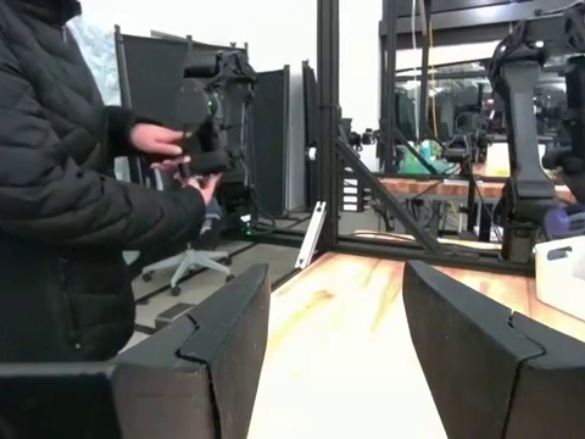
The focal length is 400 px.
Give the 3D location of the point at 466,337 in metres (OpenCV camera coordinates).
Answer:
(0.033, 0.022, 0.074)

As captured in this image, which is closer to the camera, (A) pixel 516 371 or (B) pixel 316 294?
(A) pixel 516 371

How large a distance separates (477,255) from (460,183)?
1.120 metres

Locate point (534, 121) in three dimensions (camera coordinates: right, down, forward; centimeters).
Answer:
(40.9, -16.6, 64.7)

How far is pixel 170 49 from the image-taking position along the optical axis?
3202 millimetres

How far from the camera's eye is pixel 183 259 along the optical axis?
3034 mm

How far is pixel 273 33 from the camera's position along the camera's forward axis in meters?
3.957

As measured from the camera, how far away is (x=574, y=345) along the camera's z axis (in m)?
0.062

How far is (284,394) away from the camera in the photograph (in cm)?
39.8

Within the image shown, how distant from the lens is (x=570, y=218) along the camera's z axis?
582mm

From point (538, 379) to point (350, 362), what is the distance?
1.368ft

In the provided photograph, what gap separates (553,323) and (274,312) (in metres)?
0.377

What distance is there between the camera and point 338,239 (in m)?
0.875

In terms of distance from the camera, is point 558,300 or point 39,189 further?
point 558,300

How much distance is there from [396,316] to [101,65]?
2.841 metres

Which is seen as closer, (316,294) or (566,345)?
(566,345)

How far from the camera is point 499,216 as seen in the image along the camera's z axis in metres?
0.691

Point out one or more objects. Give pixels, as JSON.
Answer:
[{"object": "dark jacket", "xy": [29, 183]}]
